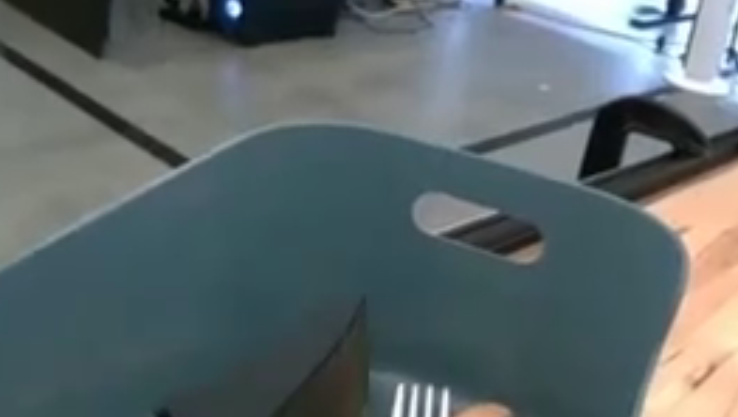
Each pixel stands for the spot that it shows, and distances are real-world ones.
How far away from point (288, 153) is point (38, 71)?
2441 mm

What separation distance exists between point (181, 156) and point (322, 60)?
91.5cm

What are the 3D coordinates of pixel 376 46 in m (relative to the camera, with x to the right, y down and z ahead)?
(0.033, -0.580, 3.269)

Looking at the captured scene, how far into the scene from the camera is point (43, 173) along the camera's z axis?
2.11 metres

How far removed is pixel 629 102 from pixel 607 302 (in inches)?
15.54

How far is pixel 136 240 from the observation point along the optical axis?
321 mm

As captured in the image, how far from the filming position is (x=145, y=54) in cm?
289.3

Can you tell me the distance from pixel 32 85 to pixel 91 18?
362mm

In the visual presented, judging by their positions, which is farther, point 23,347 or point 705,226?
point 705,226

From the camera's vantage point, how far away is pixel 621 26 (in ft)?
12.80

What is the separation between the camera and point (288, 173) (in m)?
0.39

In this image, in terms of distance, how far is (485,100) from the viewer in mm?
2933

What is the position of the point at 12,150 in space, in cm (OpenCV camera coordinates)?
(-80.2, -13.4, 219.4)

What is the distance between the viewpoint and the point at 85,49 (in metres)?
2.83

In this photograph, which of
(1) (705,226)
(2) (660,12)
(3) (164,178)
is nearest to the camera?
(3) (164,178)

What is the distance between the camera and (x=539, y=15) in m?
3.95

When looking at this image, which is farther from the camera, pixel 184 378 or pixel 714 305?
pixel 714 305

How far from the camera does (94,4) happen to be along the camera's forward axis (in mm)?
2793

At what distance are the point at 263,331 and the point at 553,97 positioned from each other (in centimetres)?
276.2

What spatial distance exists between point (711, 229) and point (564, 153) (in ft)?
6.69

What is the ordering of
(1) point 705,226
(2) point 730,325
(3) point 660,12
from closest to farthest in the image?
(2) point 730,325 → (1) point 705,226 → (3) point 660,12

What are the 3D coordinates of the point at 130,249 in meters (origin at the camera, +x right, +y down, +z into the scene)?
(-0.078, 0.013, 0.319)

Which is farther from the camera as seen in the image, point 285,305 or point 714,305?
point 714,305
